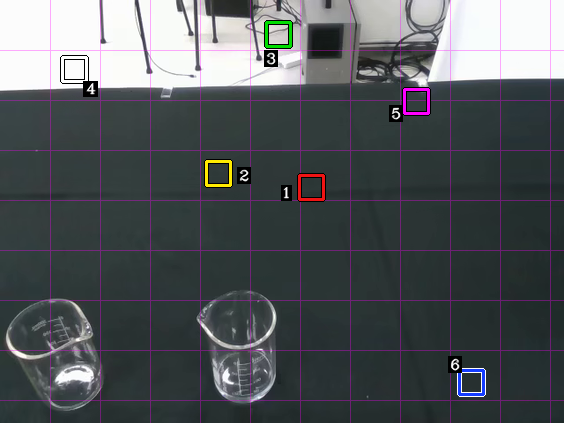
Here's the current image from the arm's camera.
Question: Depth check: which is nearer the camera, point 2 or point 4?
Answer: point 2

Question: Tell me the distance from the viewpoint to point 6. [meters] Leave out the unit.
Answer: 0.56

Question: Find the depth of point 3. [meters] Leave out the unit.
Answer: 2.95

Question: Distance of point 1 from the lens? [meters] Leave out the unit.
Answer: 0.81

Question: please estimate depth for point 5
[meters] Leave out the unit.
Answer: 1.01

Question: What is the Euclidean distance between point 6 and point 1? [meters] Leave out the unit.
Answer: 0.36

